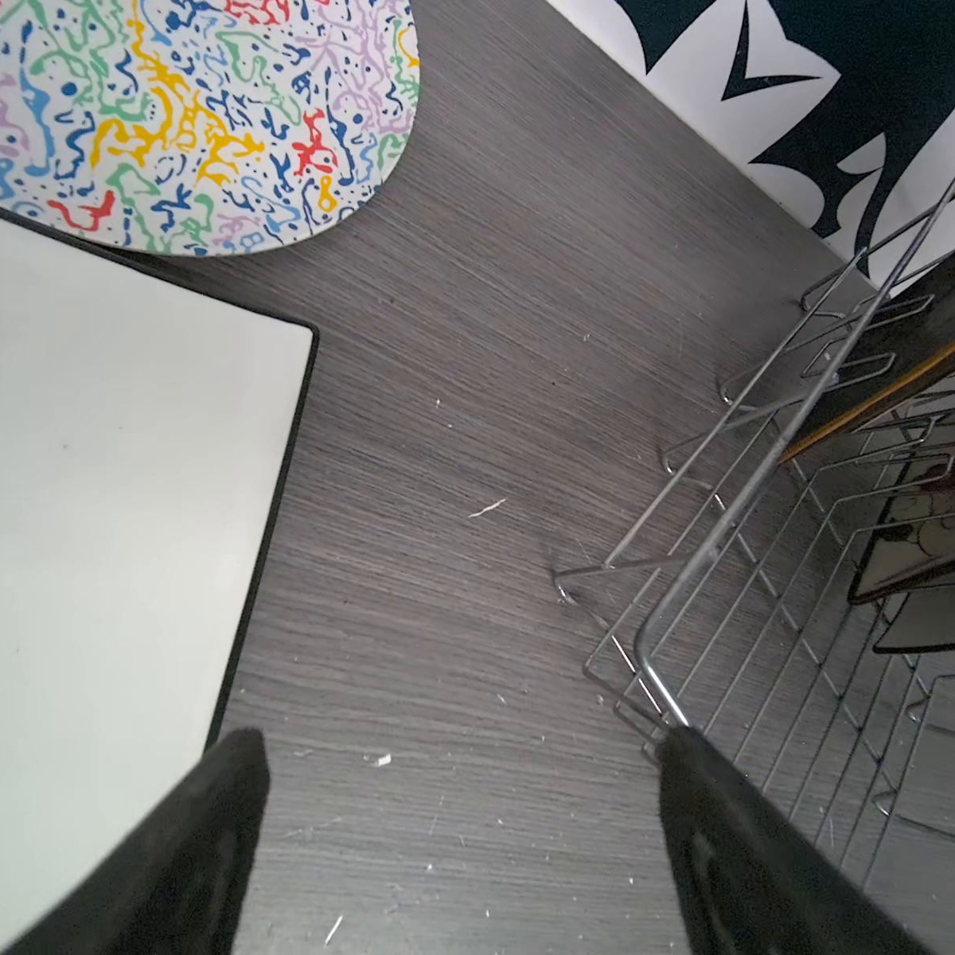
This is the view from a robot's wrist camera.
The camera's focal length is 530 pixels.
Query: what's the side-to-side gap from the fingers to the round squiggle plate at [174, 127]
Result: Left 0.118 m.
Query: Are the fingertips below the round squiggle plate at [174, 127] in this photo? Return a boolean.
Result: True.
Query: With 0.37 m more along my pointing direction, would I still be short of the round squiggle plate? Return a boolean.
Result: False
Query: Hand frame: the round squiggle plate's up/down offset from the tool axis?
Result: Up 0.104 m.
